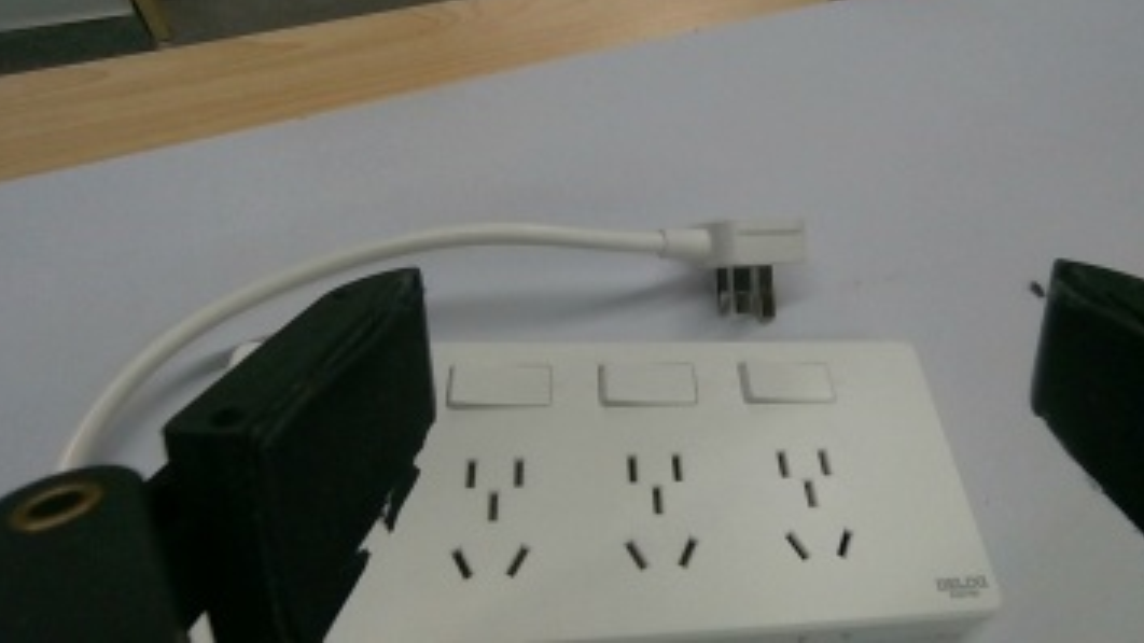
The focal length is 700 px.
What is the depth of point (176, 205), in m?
0.262
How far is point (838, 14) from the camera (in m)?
0.419
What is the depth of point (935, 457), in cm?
21.2
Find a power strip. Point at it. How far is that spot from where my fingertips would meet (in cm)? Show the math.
Where the fingertips would meet: at (723, 295), depth ≈ 11.2 cm
Power strip: at (677, 489), depth ≈ 19.4 cm
Ahead = object depth - fingertip depth = 19.4 - 11.2 = 8.2 cm
Right of the fingertips ≈ -0.5 cm
Down from the fingertips ≈ 5.9 cm
Straight-line distance = √(ahead² + right² + down²) = √(8.2² + (-0.5)² + 5.9²) = 10.1 cm
